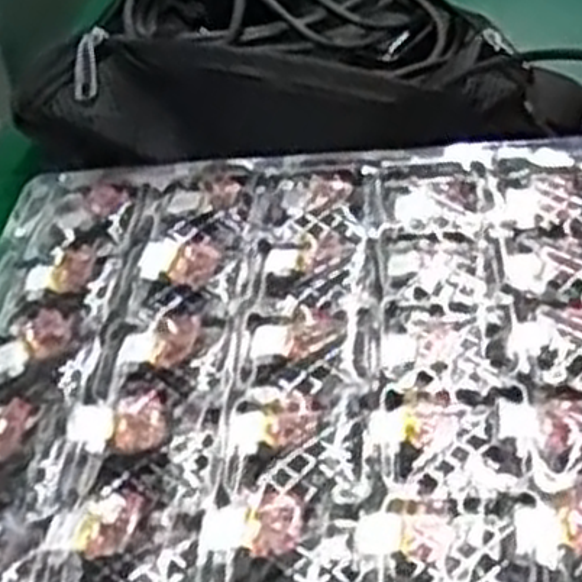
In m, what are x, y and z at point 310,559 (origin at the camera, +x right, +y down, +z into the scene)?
(0.007, 0.088, 0.396)

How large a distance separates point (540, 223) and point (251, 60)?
0.166 meters

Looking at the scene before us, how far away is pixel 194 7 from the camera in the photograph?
687 millimetres

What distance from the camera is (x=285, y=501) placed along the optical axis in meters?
0.415

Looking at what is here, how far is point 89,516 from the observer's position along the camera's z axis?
0.426m

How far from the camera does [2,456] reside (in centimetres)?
45.9

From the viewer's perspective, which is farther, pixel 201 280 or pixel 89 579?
pixel 201 280

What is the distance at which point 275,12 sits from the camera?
59.2cm

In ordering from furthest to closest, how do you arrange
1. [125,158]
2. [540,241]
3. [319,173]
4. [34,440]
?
[125,158]
[319,173]
[540,241]
[34,440]

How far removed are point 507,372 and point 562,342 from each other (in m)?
0.028

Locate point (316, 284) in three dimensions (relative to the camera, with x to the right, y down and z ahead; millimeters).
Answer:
(11, -3, 502)

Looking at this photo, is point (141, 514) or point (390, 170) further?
point (390, 170)

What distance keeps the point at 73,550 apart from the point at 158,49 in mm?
272

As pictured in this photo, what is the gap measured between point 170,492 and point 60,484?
0.042 metres

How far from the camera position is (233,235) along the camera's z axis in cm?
53.7

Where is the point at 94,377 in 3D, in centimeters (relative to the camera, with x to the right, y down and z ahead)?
(-7.6, 3.3, 47.9)

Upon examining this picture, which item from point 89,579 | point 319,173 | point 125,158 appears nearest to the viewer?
point 89,579

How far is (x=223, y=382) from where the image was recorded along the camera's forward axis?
0.462m

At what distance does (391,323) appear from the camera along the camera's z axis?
0.478 metres

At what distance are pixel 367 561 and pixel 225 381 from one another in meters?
0.100

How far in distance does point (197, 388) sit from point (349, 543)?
9.5cm

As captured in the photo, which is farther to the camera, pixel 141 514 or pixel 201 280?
pixel 201 280

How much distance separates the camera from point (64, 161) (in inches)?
25.26
